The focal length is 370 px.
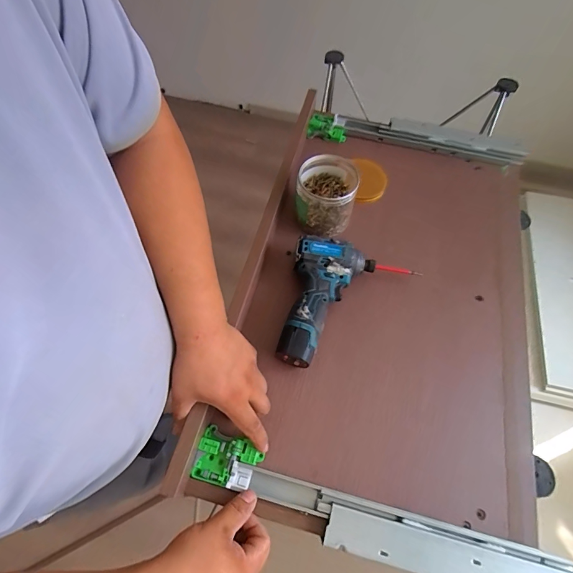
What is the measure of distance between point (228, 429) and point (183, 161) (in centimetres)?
33.8

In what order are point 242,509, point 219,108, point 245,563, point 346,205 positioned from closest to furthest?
point 245,563
point 242,509
point 346,205
point 219,108

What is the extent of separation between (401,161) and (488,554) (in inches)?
27.49

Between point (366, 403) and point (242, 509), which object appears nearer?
point (242, 509)

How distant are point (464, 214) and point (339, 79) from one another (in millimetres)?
827

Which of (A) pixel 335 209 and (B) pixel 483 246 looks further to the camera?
(B) pixel 483 246

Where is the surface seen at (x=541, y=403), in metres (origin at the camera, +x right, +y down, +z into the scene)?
(0.951, 0.437, 1.362)

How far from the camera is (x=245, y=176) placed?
2066 millimetres

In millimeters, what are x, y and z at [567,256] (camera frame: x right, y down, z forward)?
(1169, -125, 1519)

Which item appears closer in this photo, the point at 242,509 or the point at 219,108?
the point at 242,509

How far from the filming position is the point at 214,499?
0.436m

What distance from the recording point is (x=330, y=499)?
0.431 metres

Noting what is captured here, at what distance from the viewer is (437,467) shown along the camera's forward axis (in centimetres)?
50.3

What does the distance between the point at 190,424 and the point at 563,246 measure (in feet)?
5.560

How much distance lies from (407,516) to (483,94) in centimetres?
140.2

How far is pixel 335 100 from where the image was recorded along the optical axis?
1440mm

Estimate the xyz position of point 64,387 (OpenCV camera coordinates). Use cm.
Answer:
(-17.5, 7.9, 28.7)

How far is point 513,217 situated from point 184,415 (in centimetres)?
70.1

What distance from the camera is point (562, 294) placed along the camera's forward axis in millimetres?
1586

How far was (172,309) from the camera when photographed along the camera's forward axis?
0.415m

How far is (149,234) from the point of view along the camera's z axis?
15.00 inches

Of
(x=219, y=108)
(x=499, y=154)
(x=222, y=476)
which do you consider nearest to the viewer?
(x=222, y=476)

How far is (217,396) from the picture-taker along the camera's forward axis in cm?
42.3
